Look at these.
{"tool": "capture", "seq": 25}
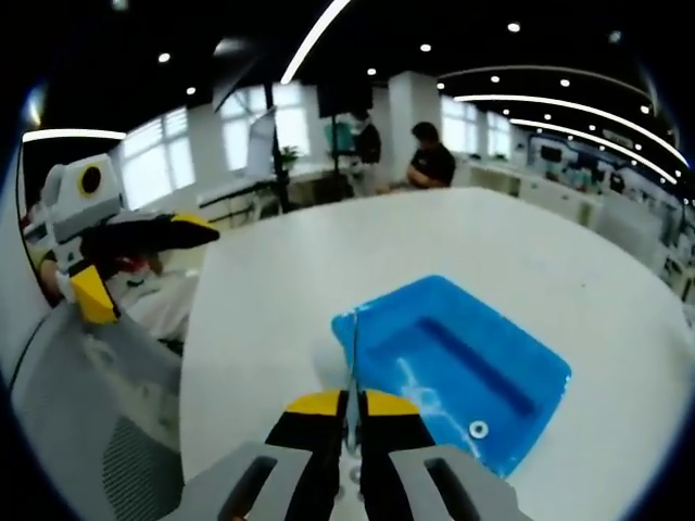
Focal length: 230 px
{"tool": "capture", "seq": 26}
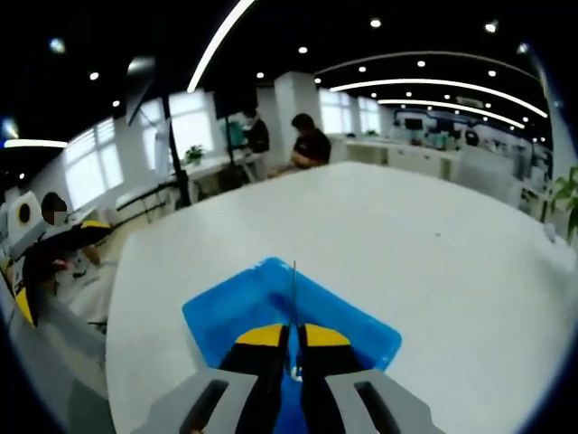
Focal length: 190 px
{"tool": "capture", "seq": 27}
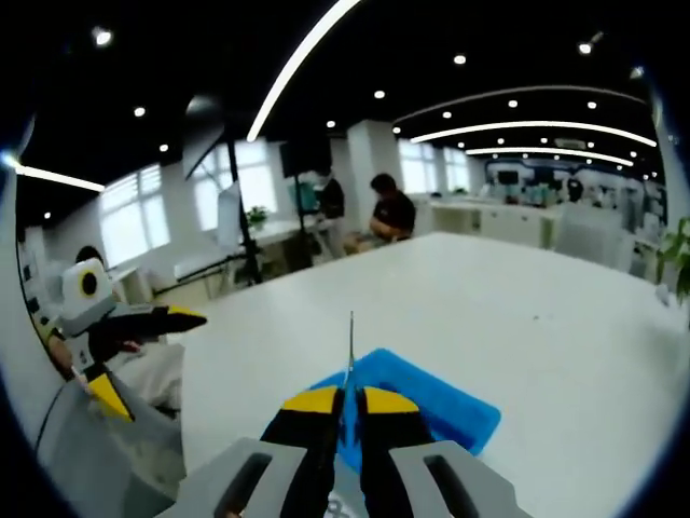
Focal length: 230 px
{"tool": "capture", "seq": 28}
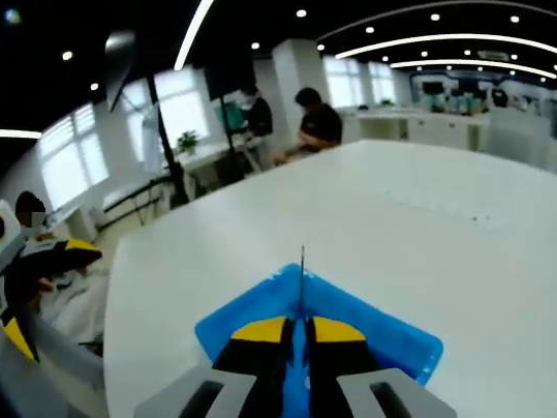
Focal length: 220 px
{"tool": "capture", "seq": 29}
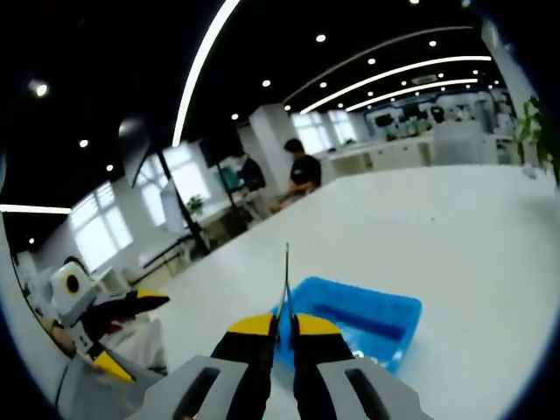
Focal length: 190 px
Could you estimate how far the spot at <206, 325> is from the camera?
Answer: 1 foot
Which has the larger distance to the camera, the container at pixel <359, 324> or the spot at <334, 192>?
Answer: the spot at <334, 192>
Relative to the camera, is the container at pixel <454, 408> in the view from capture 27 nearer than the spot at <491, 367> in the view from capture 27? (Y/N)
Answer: Y
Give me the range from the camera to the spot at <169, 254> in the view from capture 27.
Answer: 9 feet
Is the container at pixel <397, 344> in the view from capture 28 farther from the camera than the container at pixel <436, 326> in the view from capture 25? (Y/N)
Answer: N
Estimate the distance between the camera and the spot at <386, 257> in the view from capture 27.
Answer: 3 feet
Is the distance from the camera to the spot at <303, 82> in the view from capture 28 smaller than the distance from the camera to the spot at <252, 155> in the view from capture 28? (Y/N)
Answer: N
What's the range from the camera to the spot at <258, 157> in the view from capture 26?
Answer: 6 feet
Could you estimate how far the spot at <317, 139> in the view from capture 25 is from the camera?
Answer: 10 feet
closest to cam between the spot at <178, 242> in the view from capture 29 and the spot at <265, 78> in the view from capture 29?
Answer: the spot at <178, 242> in the view from capture 29
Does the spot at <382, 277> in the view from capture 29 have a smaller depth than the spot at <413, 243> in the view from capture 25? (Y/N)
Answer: Y
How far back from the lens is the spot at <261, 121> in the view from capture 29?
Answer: 11 feet
